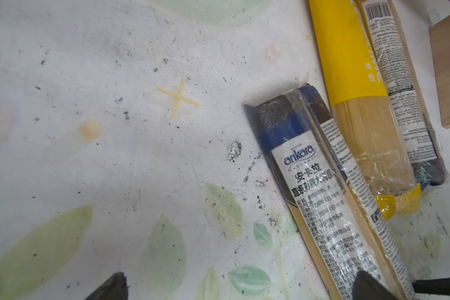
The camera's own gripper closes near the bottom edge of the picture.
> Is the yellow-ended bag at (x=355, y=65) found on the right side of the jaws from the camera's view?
yes
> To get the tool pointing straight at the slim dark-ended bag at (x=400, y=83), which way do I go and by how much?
20.4 cm to the right, 3.5 cm up
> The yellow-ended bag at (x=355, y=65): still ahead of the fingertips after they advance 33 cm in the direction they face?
no
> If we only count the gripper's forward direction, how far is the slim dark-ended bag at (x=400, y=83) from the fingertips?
23.3 cm
